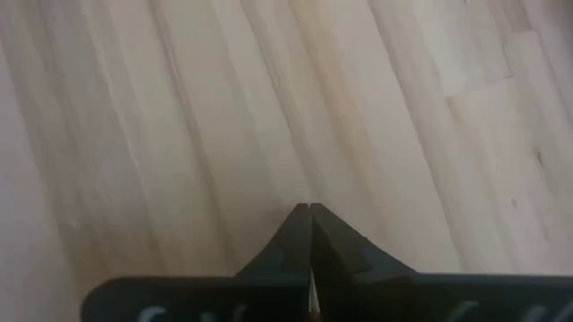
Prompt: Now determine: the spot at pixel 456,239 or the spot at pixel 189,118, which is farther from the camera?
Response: The spot at pixel 456,239

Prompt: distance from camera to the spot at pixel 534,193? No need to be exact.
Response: 14 cm

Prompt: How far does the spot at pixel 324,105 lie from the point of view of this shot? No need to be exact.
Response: 12 cm

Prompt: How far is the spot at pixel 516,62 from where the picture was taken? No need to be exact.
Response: 15 cm

